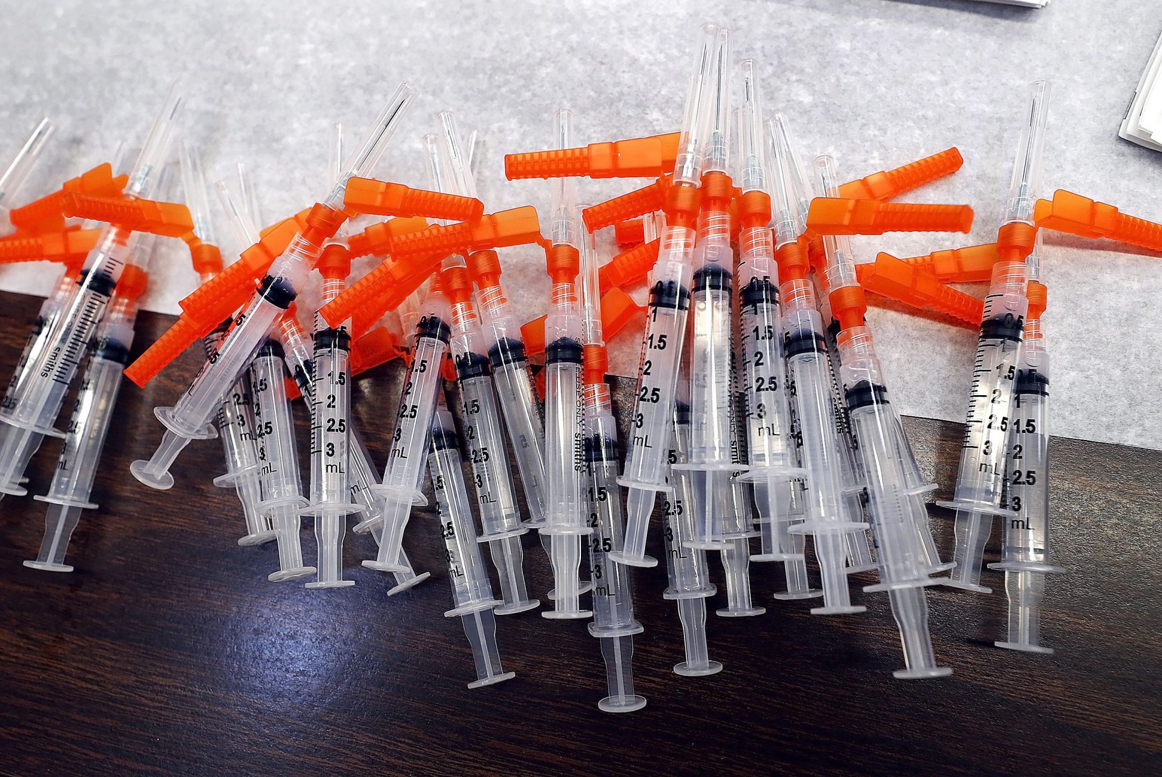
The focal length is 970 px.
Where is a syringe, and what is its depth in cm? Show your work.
Pixel: (666, 313)
Endpoints: (629, 563), (708, 25)
Size in the image = sqrt((708 - 629)**2 + (563 - 25)**2) = 544 px
Real size ~ 14.3 cm
Distance from the camera = focal length * real size / size in the image = 970 * 14.3 / 544 = 25.5 cm
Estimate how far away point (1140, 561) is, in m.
0.257
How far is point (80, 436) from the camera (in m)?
0.287
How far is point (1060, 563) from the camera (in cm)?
25.9
